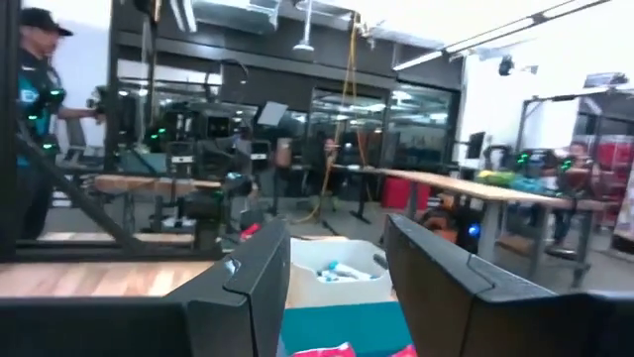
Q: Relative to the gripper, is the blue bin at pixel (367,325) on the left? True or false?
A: False.
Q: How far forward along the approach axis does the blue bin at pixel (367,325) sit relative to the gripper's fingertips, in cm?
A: About 24.5 centimetres.
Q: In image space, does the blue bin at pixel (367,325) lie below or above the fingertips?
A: Below.
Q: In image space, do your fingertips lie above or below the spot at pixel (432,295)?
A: Above.
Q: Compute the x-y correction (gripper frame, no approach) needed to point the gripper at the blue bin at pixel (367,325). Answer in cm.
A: Right 5.8 centimetres, down 29.0 centimetres.
